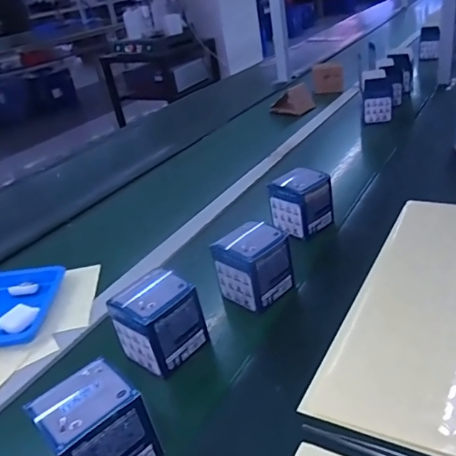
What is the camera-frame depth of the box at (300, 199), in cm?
83.0
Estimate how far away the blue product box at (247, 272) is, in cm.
67.0
